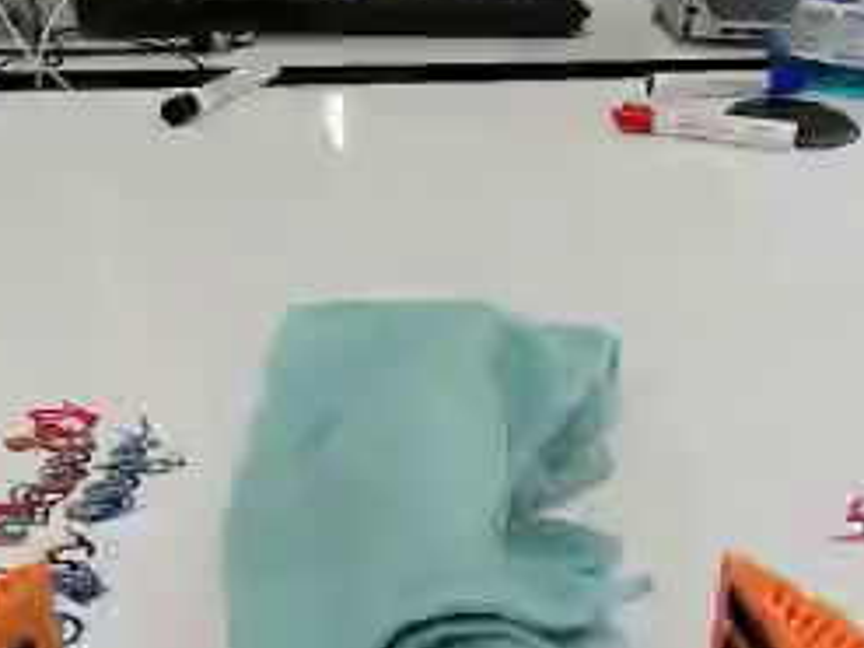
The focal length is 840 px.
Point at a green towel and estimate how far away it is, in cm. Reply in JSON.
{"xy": [407, 614], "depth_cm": 22.9}
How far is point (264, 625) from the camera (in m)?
0.251
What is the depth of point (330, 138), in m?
0.584
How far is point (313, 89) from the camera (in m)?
0.655
